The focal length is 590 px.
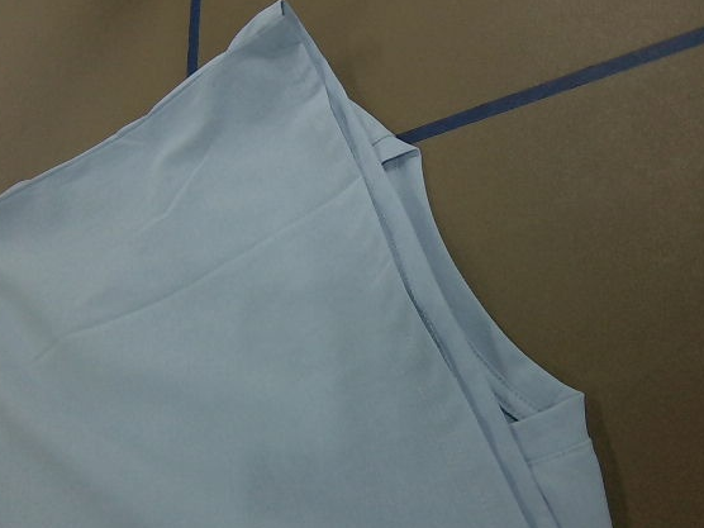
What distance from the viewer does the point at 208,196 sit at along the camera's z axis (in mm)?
393

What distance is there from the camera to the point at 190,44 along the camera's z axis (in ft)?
1.559

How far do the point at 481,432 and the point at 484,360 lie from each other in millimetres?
33

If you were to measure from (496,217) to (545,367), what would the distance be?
0.267ft

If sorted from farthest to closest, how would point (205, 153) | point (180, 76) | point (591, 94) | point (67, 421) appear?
point (180, 76), point (205, 153), point (67, 421), point (591, 94)

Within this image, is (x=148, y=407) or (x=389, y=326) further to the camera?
(x=148, y=407)

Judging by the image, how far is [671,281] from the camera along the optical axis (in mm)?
252

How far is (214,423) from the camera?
12.60 inches

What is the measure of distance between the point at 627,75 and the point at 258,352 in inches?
9.67

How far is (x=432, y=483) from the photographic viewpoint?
10.25 inches

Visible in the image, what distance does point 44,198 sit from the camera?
46.3 centimetres

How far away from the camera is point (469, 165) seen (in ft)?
1.046

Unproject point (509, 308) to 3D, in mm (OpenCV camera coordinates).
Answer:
(75, 21, 279)

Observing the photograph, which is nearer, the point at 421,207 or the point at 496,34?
the point at 421,207

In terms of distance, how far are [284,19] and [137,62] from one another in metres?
0.160

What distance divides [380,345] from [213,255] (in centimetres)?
13.3

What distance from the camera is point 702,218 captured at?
0.257 m

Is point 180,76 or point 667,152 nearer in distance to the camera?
point 667,152

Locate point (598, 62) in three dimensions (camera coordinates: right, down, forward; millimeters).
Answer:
(132, -108, 310)

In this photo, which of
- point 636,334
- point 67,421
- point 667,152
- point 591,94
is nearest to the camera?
point 636,334

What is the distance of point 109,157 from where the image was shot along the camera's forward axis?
45.5cm

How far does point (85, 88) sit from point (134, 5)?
3.63 inches

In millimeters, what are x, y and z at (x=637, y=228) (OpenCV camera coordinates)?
(132, -16, 267)
